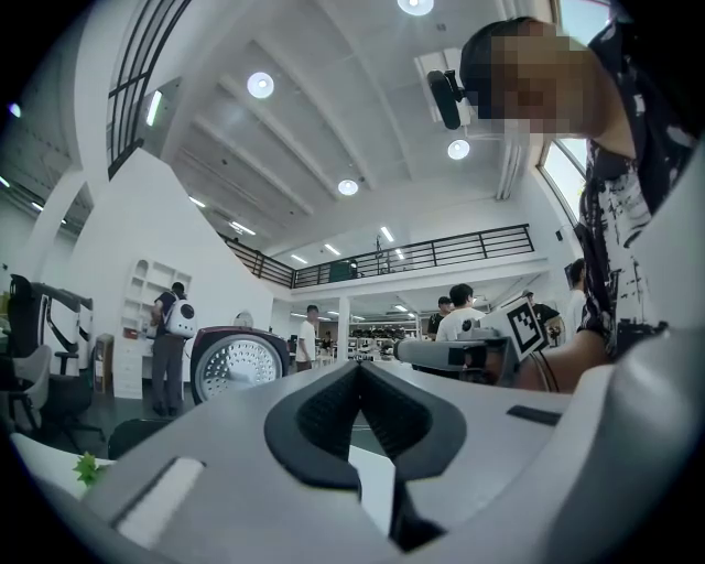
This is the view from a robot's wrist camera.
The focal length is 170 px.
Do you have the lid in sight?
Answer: Yep.
